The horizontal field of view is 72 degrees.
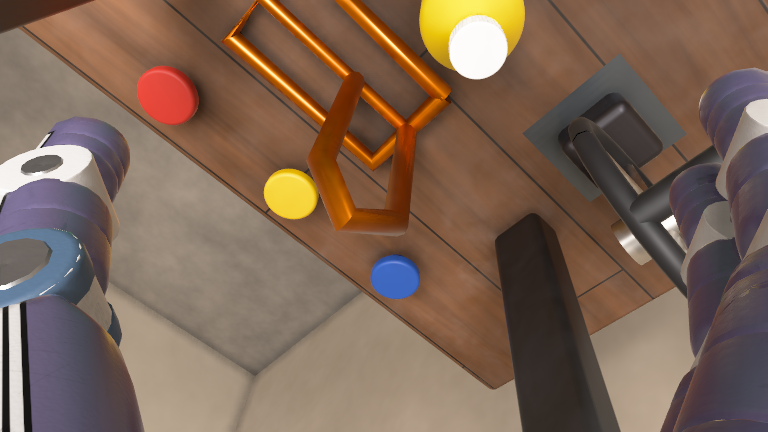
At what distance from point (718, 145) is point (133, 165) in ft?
5.434

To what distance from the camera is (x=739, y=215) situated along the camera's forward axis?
82 mm

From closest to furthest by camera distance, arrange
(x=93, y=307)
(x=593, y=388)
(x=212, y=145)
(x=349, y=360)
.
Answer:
(x=93, y=307)
(x=593, y=388)
(x=212, y=145)
(x=349, y=360)

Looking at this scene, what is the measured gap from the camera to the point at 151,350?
176.6cm

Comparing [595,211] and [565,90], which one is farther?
[595,211]

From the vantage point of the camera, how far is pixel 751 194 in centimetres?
8.1

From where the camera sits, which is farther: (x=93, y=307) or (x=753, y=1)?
(x=753, y=1)

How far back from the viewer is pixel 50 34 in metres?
0.515

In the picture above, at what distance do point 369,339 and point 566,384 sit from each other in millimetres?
1129

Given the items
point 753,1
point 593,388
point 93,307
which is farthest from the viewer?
point 753,1

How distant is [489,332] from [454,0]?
455mm

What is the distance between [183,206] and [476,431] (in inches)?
43.53

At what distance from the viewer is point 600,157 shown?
329 millimetres

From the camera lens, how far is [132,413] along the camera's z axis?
0.220 feet

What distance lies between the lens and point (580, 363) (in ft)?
1.284

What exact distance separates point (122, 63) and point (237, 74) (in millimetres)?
115

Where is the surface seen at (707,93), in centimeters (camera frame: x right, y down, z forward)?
(7.0, -2.6, 11.5)

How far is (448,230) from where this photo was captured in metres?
0.596

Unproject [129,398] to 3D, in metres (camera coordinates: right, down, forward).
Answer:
(-0.033, 0.024, 0.069)

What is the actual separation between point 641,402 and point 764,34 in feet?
1.614

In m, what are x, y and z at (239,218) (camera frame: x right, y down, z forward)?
(-0.439, 0.008, 1.620)

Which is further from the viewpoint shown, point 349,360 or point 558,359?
point 349,360

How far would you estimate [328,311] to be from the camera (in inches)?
70.56
